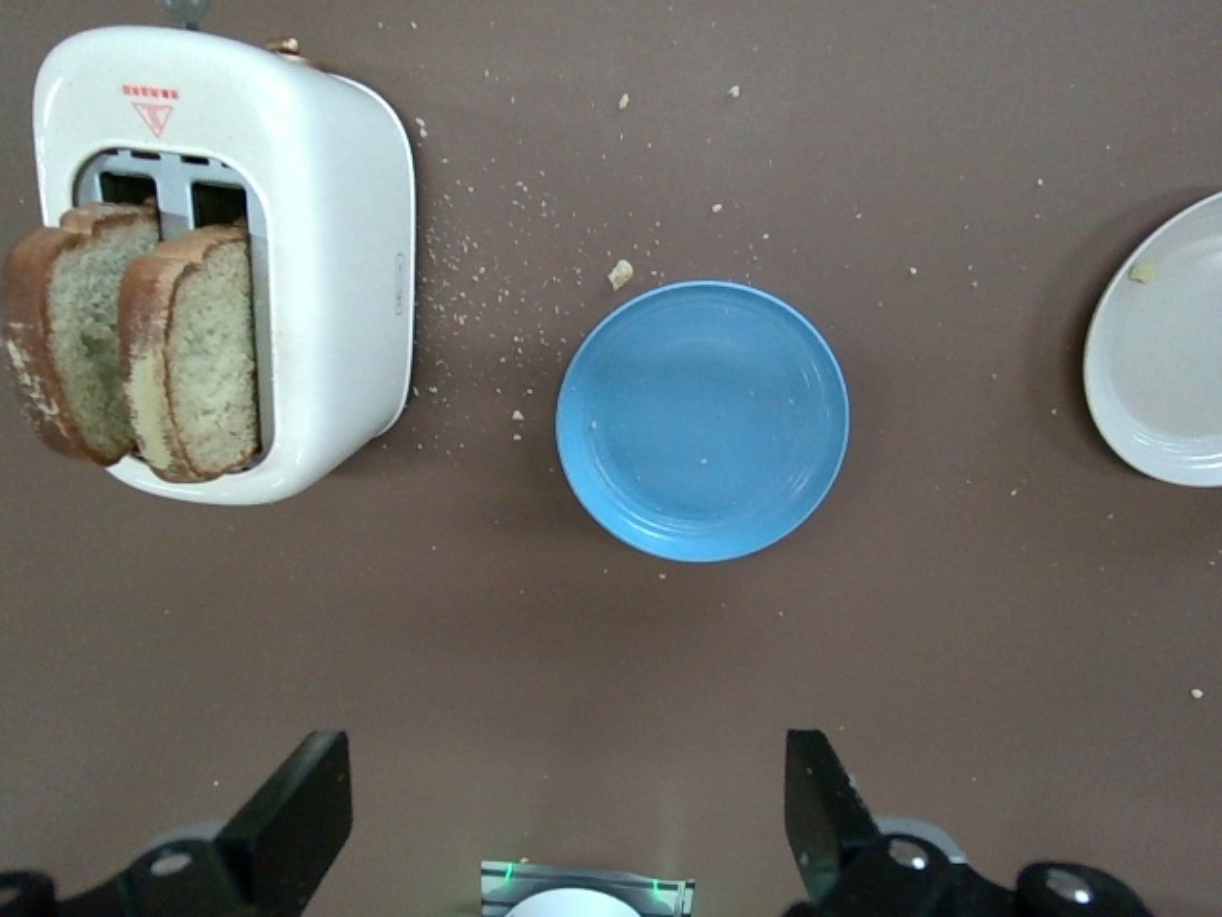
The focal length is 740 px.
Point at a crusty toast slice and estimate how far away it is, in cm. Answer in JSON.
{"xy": [62, 272], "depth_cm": 28.8}
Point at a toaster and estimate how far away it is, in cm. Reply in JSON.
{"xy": [222, 128], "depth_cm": 31.9}
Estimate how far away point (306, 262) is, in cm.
34.2
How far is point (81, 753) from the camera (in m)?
0.638
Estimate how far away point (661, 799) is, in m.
0.635
